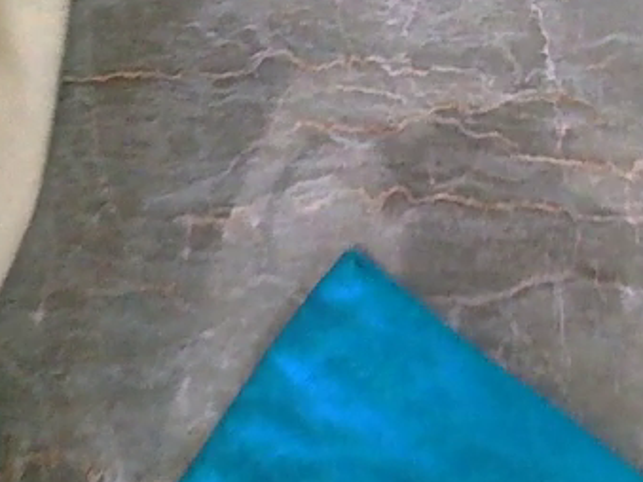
[INFO] depth of the spot at pixel 18,241: 12.0 cm
[INFO] the spot at pixel 321,291 depth from viewpoint: 11.3 cm
[INFO] camera depth of the spot at pixel 306,245: 11.4 cm
[INFO] the spot at pixel 456,317 observed depth: 11.0 cm
[INFO] depth to the spot at pixel 323,31: 11.1 cm
[INFO] the spot at pixel 61,40 depth from viewpoint: 11.5 cm
[INFO] the spot at pixel 604,348 distance from viewpoint: 10.6 cm
